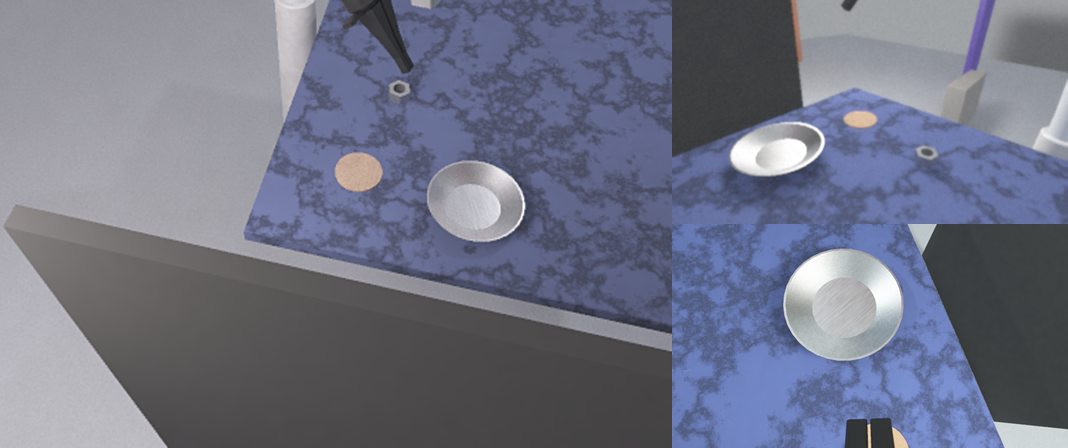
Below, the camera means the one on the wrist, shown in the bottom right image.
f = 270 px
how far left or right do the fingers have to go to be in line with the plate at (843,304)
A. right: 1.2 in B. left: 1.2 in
B
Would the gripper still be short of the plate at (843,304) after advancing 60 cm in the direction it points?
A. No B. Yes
A
